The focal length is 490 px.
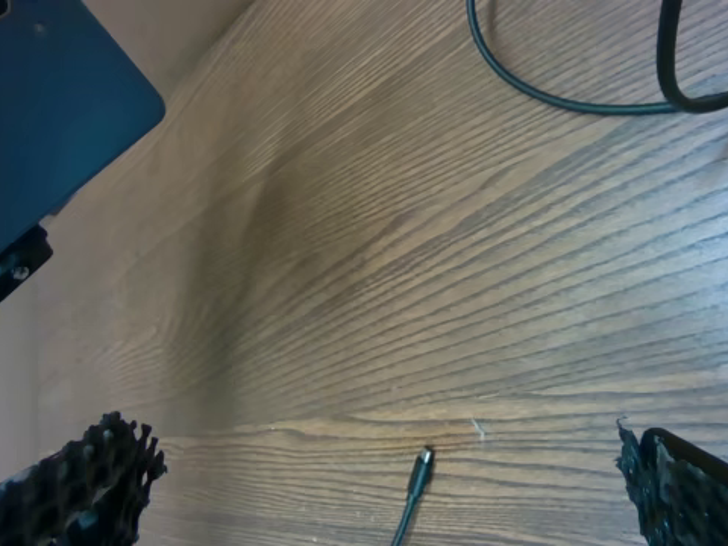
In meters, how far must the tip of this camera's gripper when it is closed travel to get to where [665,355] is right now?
0.166

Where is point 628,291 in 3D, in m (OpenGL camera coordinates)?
(0.121, -0.009, -0.217)

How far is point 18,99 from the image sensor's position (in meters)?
0.180

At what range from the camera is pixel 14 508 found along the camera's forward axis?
2.57 inches

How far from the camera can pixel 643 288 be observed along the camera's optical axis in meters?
0.212

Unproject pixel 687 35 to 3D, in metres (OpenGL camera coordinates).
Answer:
(0.142, 0.105, -0.205)

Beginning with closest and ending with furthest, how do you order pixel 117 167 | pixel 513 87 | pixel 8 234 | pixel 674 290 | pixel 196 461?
pixel 8 234 < pixel 674 290 < pixel 513 87 < pixel 196 461 < pixel 117 167

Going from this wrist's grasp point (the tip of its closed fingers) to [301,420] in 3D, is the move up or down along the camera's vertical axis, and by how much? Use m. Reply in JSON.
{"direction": "down", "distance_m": 0.077}

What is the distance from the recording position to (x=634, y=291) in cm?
21.5

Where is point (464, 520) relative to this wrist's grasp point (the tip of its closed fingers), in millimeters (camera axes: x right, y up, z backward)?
(50, -104, -176)

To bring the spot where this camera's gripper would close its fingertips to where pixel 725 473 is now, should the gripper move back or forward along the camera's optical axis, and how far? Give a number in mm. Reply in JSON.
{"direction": "back", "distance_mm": 25}

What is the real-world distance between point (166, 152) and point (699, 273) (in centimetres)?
54.1

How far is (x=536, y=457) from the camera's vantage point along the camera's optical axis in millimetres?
244

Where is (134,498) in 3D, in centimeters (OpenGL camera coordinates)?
(-4.1, -4.1, -9.1)

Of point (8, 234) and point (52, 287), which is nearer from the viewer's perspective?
point (8, 234)

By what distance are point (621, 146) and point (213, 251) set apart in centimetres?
37.3

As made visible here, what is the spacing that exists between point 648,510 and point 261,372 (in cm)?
35.8

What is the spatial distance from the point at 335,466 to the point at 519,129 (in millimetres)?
252

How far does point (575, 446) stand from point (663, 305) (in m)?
0.079

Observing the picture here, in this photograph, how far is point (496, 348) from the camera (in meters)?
0.263

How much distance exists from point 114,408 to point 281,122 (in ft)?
1.433

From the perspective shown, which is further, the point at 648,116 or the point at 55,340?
the point at 55,340

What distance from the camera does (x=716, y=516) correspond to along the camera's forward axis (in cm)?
6.9

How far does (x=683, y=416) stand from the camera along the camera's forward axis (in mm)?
198

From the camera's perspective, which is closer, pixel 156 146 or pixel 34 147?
pixel 34 147

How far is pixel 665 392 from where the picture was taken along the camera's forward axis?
20.4 cm

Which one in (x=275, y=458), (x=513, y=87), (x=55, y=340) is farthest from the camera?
(x=55, y=340)
